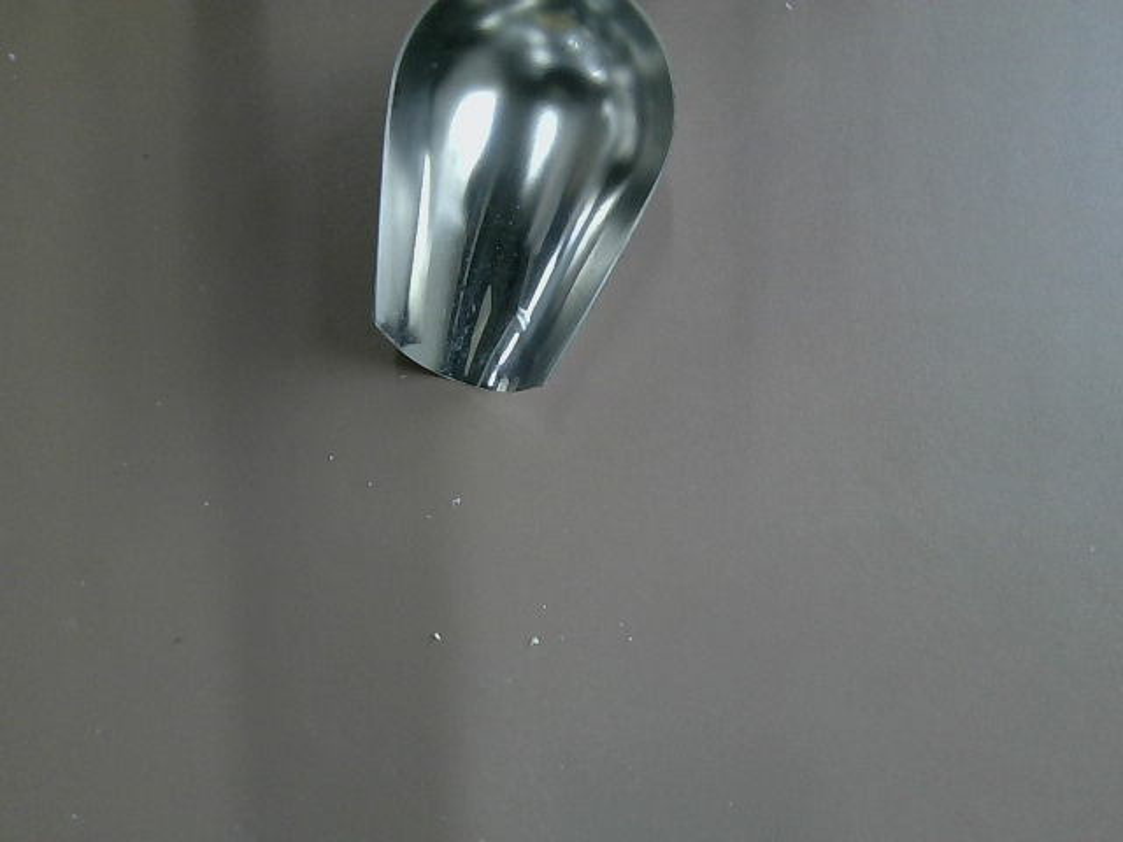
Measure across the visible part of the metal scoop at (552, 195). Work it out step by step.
Actual size ≈ 9.3 cm
Edges: (382, 185), (648, 201)
Apparent size = sqrt((648 - 382)^2 + (201 - 185)^2) = 266 px
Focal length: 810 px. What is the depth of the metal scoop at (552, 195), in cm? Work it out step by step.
Depth = focal length * actual size / apparent size = 810 * 9.3 / 266 = 28.3 cm
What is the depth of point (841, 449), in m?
0.318
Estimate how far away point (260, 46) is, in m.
0.314
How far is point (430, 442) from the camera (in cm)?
32.2
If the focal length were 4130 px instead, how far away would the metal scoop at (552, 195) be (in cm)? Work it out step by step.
Depth = focal length * actual size / apparent size = 4130 * 9.3 / 266 = 144.4 cm
